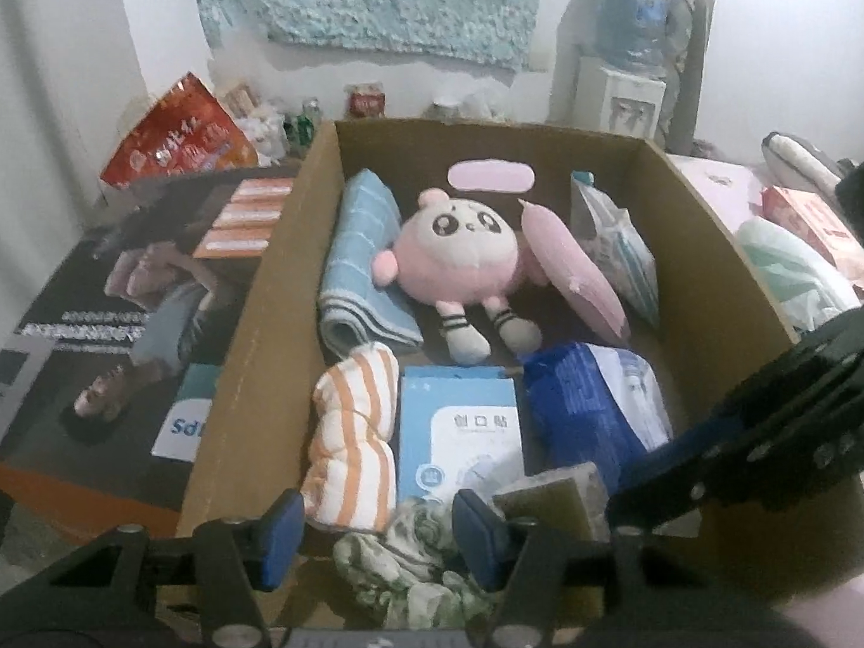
Q1. what move in the camera's directions, left/right, up/down and forward/back, gets the blue carton seen at x=459, y=432 to where the orange-striped cloth seen at x=355, y=439 is?
A1. left 59 millimetres; down 1 millimetre; back 19 millimetres

Q2. The black printed carton seen at x=120, y=312 is the target. Which way does the blue-white pack have to move in the image to reach it, right or left?
A2. left

Q3. Going from the wrapped sponge seen at x=551, y=496 to the blue towel seen at x=361, y=261, what are the camera-frame left/right, up/down and forward/back distances?
A3. left 88 millimetres; up 134 millimetres; forward 128 millimetres

Q4. If the robot picked up the blue towel seen at x=361, y=261 and carried it to the red bag seen at x=177, y=134, would that object end up farther from the camera or closer to it than where it started?
A4. farther

